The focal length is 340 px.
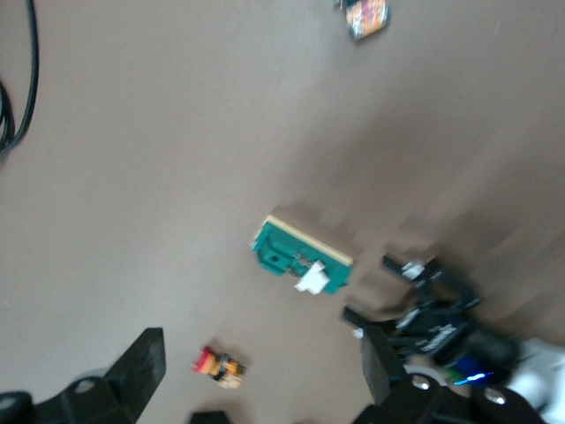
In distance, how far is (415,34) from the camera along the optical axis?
12.40 inches

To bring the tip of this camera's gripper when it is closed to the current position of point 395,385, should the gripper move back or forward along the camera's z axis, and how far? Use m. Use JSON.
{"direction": "back", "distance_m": 0.057}

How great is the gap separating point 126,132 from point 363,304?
0.370m

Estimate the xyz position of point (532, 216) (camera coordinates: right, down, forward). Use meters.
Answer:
(0.273, 0.004, 0.372)

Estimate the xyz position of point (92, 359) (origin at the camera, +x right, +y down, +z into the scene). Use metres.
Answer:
(-0.343, 0.261, 0.603)

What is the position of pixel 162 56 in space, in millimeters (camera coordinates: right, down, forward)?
(-129, -167, 359)

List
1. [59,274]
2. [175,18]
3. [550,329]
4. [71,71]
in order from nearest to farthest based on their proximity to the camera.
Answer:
[175,18]
[71,71]
[550,329]
[59,274]

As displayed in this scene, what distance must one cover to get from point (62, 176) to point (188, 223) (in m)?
0.178

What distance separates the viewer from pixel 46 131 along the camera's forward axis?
0.419m

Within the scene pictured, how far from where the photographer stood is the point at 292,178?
396 millimetres

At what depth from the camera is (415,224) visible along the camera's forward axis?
1.305 ft

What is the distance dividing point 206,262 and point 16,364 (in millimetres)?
489

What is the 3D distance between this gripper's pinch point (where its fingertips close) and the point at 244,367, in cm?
43.3

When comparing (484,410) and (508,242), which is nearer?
(484,410)

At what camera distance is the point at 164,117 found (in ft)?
1.275

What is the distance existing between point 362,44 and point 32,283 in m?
0.589

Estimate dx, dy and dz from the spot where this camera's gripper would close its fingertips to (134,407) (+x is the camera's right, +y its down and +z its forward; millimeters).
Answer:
(-42, 9, -44)

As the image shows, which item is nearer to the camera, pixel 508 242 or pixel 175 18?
pixel 175 18

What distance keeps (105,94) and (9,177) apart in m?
0.203

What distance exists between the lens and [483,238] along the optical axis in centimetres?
39.2

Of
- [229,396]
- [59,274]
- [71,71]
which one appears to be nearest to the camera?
[71,71]

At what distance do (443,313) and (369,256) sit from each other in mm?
103

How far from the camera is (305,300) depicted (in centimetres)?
47.0

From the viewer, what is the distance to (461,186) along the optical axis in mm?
370

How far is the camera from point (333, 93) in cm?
34.9

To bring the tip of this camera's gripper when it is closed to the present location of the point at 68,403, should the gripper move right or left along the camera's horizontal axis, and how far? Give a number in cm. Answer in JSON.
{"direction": "left", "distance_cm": 5.2}

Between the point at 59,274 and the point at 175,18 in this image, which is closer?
the point at 175,18
